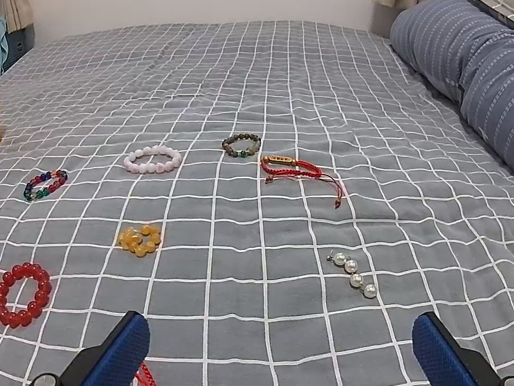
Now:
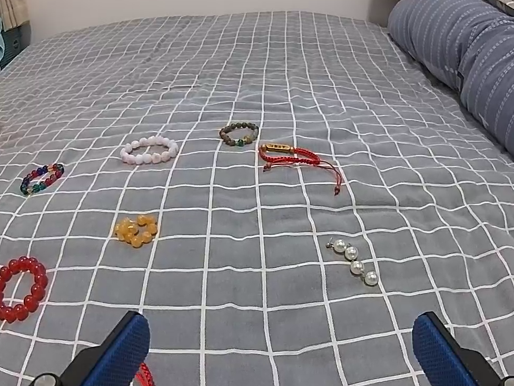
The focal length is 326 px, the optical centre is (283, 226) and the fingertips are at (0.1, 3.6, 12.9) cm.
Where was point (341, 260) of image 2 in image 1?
[341, 273]
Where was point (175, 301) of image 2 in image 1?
[178, 311]
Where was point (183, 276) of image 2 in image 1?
[186, 286]
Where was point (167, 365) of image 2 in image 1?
[171, 373]
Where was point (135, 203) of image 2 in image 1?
[138, 213]
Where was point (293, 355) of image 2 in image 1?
[293, 365]
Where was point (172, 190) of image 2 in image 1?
[175, 200]
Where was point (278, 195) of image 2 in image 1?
[280, 208]
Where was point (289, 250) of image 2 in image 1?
[290, 262]
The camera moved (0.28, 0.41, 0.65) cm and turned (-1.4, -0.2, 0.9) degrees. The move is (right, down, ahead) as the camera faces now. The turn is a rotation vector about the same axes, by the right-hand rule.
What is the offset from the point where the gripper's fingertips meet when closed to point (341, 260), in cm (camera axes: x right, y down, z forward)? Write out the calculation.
Same point in image 1: (341, 273)
Lens distortion: small
With the camera's turn undone = (341, 273) rotated by (1.4, 0.2, -0.9) degrees = (343, 264)
Disparity in y = 264 - 260 = 4 px, too small to triangulate
Depth ≈ 28.2 cm
Right of the camera = (x - centre x) · depth / focal length = (341 - 283) · 28.2 / 326 = 5.0 cm
Down from the camera = (y - centre y) · depth / focal length = (260 - 226) · 28.2 / 326 = 2.9 cm
From the fingertips = (right, down, depth) - fingertips = (5.0, 2.9, 28.2) - (0.1, 3.6, 12.9) = (4.9, -0.7, 15.3) cm
Between the fingers? no
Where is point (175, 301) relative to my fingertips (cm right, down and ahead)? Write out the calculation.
Same point in image 1: (178, 311)
Lens distortion: small
With the camera's turn undone = (178, 311) rotated by (1.4, 0.2, -0.9) degrees = (181, 304)
Disparity in x = 181 - 175 = 6 px, too small to triangulate
Depth ≈ 23.7 cm
Right of the camera ≈ -8.4 cm
Down from the camera ≈ 5.8 cm
From the fingertips = (right, down, depth) - fingertips = (-8.4, 5.8, 23.7) - (0.1, 3.6, 12.9) = (-8.5, 2.2, 10.8) cm
Between the fingers? no
